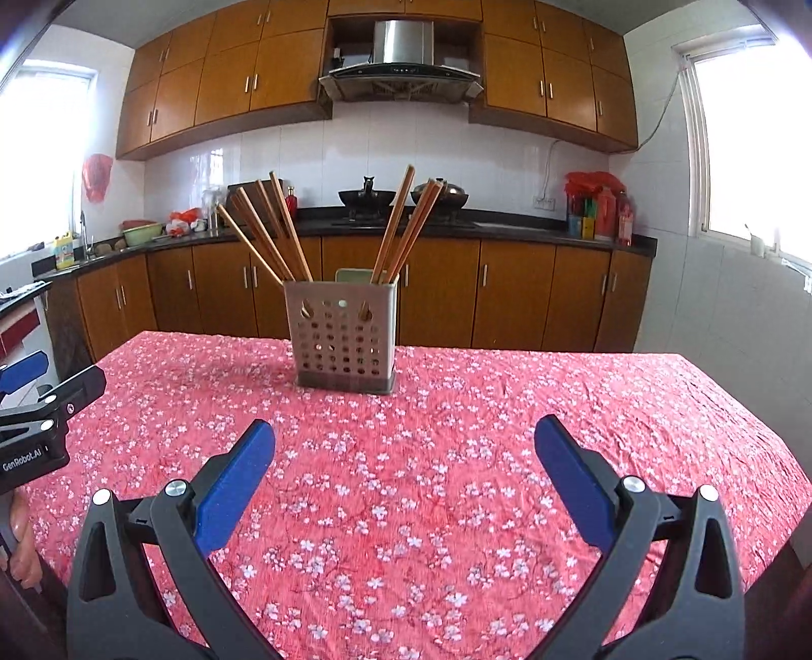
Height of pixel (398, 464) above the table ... 0.0 cm.
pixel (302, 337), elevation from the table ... 7.1 cm.
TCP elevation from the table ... 14.4 cm.
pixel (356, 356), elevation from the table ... 5.1 cm.
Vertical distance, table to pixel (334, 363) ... 3.9 cm.
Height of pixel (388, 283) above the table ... 14.5 cm.
